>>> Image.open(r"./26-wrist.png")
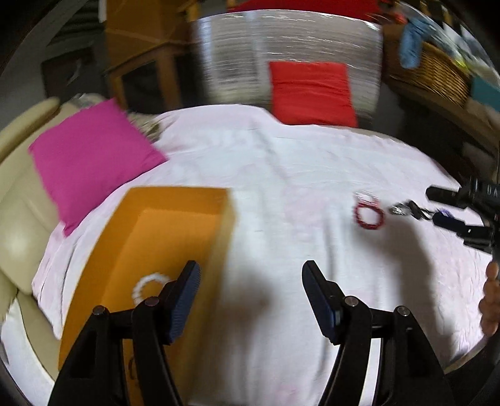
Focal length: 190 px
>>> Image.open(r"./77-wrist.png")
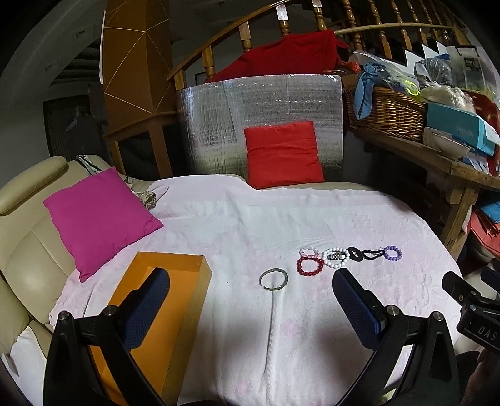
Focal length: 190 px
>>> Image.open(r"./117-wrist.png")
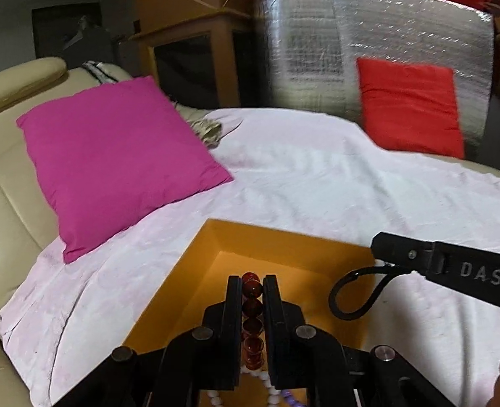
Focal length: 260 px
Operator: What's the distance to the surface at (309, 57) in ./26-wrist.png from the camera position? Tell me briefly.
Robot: The depth is 703 mm.
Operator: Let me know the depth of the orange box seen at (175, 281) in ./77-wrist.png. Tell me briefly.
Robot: The orange box seen at (175, 281) in ./77-wrist.png sits about 416 mm away.
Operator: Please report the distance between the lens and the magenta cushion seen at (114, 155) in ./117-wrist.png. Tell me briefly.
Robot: Approximately 443 mm.
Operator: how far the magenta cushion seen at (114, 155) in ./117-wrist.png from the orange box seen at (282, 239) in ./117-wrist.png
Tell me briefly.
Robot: I'd say 362 mm.
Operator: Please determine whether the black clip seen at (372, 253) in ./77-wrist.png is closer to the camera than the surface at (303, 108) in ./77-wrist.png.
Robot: Yes.
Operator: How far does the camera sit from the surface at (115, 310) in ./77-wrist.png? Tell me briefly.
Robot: 61 mm, roughly.
